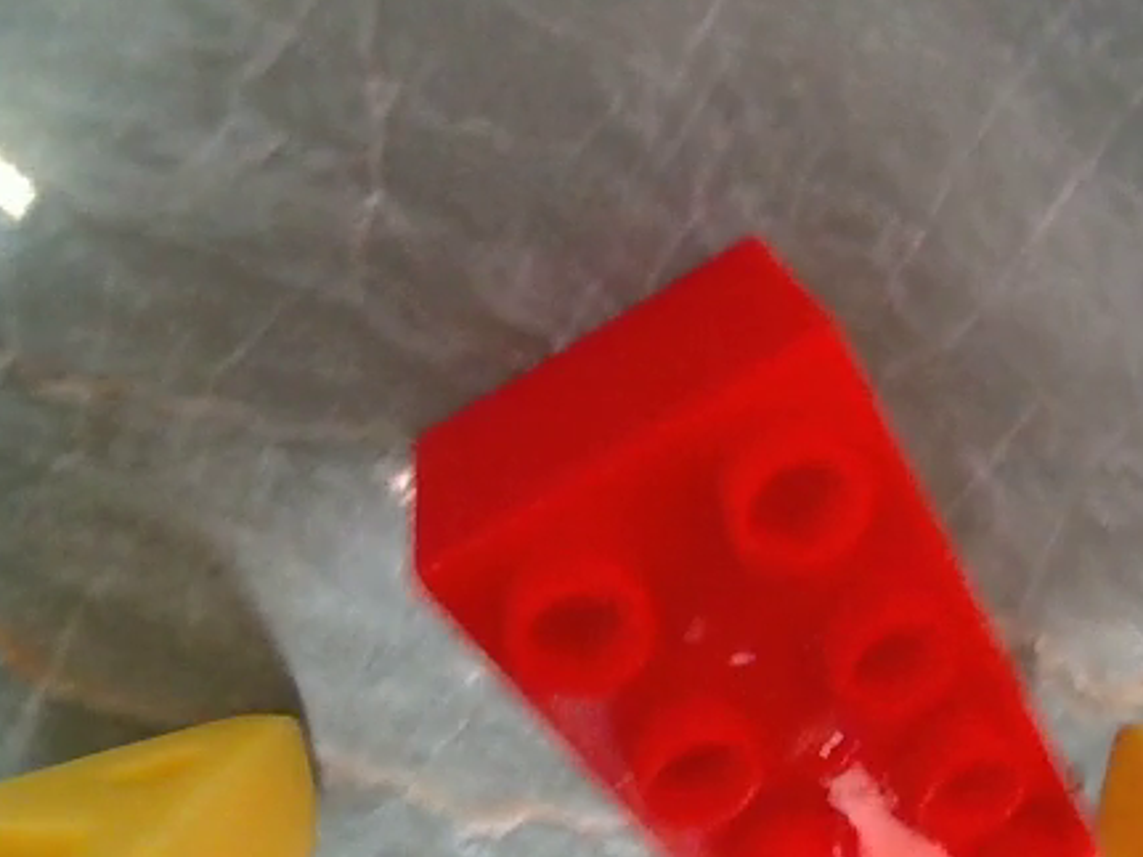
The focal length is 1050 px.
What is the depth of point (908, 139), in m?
0.08
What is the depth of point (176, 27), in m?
0.07
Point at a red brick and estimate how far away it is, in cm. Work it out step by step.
Location: (759, 619)
Edge pixels: (590, 770), (953, 551)
Size in the image = √((953 − 590)² + (770 − 551)²) = 424 px
Actual size ≈ 3.1 cm
Depth = focal length × actual size / size in the image = 1050 × 3.1 / 424 = 7.7 cm
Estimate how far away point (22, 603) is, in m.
0.08
